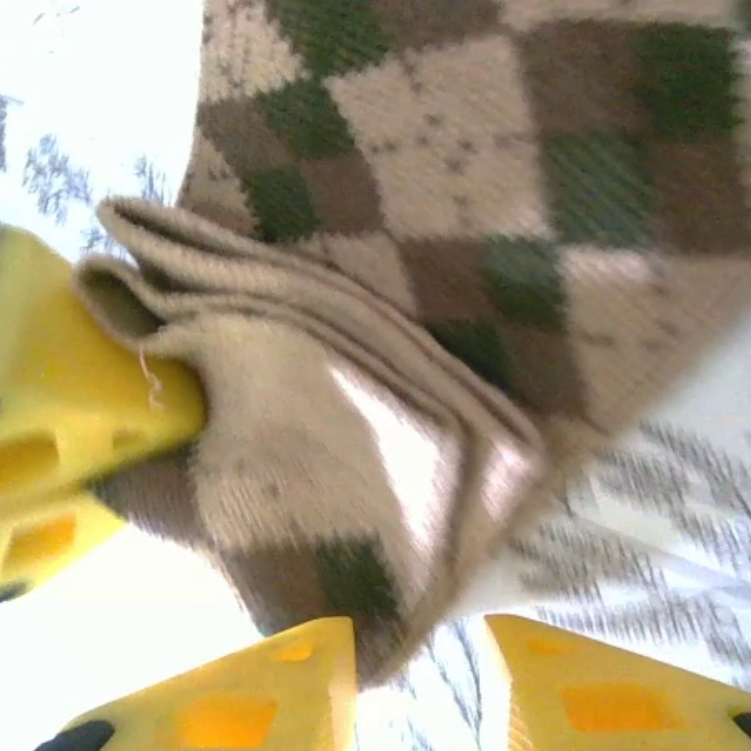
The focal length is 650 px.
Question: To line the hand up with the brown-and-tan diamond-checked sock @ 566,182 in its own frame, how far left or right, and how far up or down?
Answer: Move the gripper 20 mm right and 61 mm up.

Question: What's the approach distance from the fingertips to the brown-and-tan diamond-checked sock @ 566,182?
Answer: 21 mm or so.

